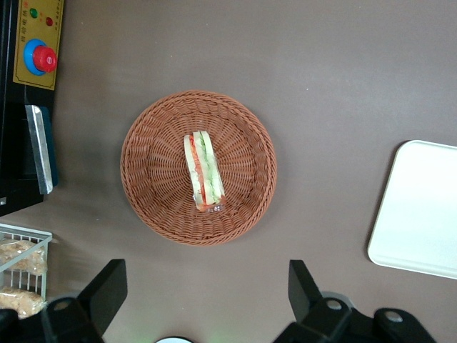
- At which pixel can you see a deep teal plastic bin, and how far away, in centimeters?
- I can't find the deep teal plastic bin in this picture.
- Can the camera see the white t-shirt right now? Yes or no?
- no
- Which way is the basket at column 153, row 172 from the fingertips, left or right, and how far?
- 14.2 cm left
- Move the jaws to point at the sandwich at column 203, row 175: how far each way?
- 3.2 cm left; 0.1 cm up
